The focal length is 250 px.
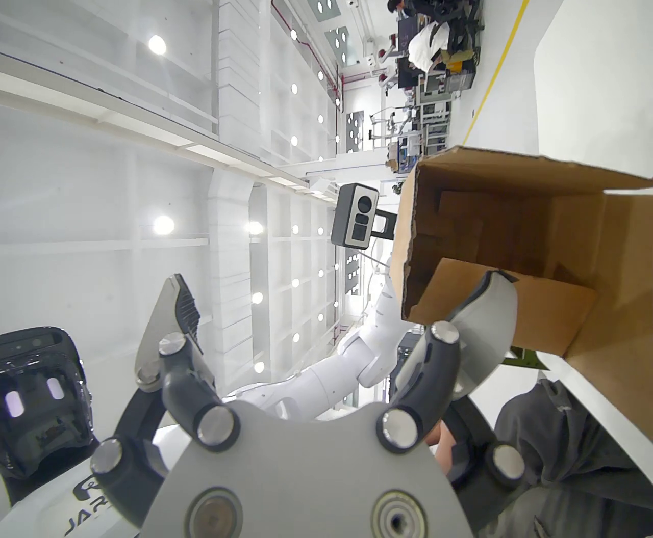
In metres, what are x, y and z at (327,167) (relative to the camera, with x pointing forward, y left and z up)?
(5.687, -0.312, 2.176)

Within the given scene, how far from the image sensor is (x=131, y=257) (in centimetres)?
383.9

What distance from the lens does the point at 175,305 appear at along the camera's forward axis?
9.8cm

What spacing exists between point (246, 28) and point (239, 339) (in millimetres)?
6129

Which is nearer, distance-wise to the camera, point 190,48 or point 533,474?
point 533,474

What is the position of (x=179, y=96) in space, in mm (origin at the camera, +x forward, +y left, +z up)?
(3932, 2229, 2757)

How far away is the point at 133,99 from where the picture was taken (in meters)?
3.30

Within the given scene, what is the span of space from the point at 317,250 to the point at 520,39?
5.58 metres

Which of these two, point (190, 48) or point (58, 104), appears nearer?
point (58, 104)

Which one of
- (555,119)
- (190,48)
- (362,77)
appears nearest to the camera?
(555,119)

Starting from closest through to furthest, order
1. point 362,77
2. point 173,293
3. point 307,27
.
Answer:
point 173,293 < point 307,27 < point 362,77

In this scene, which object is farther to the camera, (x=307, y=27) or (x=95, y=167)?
(x=307, y=27)

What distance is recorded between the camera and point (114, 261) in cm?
366.9

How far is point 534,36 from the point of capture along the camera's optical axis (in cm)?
137.9

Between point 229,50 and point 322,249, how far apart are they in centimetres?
477.7

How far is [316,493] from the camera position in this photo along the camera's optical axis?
46mm

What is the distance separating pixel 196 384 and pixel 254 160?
496.6 centimetres

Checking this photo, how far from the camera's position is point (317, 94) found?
648.1 centimetres

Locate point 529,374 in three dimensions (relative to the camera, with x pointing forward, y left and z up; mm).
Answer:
(1575, -1533, -805)

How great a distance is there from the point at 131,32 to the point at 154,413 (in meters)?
5.29

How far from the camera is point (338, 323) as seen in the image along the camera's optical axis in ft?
23.39

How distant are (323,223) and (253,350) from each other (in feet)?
12.47

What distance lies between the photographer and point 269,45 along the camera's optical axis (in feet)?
16.18
